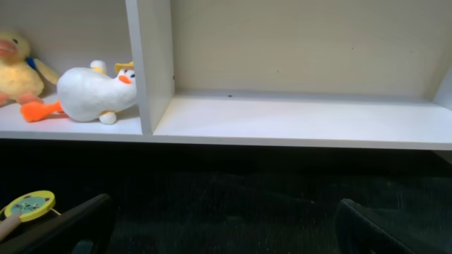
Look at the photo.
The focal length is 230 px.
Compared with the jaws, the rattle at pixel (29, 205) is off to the left.
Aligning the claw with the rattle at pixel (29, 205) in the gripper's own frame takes 247 millimeters to the left and 147 millimeters down.
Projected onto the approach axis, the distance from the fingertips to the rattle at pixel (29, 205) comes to 130 millimeters.
